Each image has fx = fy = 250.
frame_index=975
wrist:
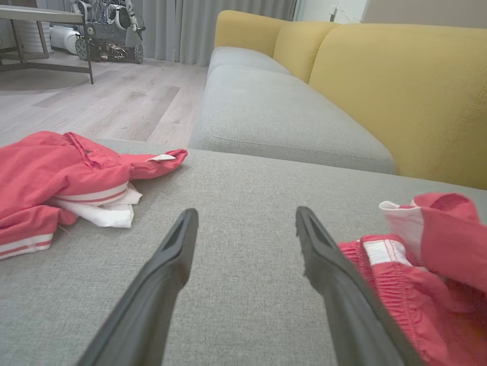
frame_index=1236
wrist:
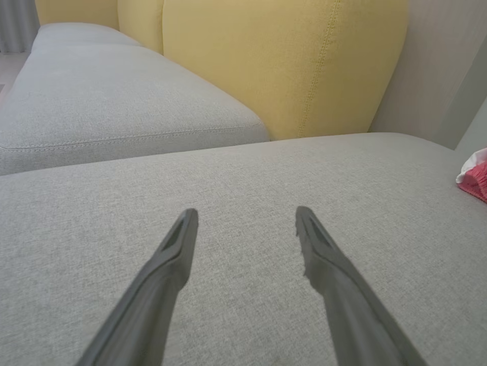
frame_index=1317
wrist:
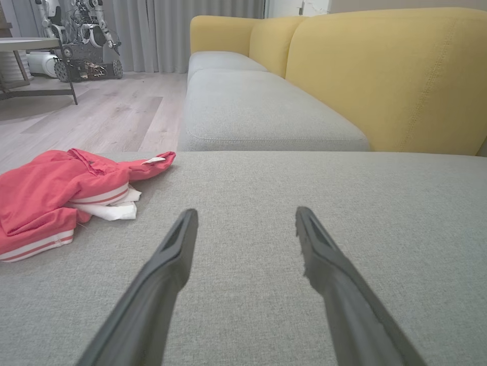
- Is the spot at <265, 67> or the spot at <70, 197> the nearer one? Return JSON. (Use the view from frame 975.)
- {"estimate": "spot at <70, 197>"}
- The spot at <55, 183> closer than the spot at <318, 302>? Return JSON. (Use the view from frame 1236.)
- {"estimate": false}
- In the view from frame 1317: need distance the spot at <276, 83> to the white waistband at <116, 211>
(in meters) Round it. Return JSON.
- {"estimate_m": 1.09}
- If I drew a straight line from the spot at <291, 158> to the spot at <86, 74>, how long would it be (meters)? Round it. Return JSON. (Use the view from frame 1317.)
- {"estimate_m": 3.17}
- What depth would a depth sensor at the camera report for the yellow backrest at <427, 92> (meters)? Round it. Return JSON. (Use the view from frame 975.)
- {"estimate_m": 0.66}
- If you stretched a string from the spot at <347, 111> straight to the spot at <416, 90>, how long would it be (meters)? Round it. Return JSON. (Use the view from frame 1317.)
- {"estimate_m": 0.29}
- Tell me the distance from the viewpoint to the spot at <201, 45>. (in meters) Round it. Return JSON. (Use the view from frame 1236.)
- {"estimate_m": 0.95}
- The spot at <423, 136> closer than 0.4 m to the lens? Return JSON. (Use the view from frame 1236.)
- {"estimate": false}
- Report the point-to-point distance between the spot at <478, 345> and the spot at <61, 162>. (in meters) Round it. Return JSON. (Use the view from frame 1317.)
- {"estimate_m": 0.48}
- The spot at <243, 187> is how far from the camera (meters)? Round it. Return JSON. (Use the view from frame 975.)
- {"estimate_m": 0.34}
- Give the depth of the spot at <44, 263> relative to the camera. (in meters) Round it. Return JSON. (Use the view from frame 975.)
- {"estimate_m": 0.20}
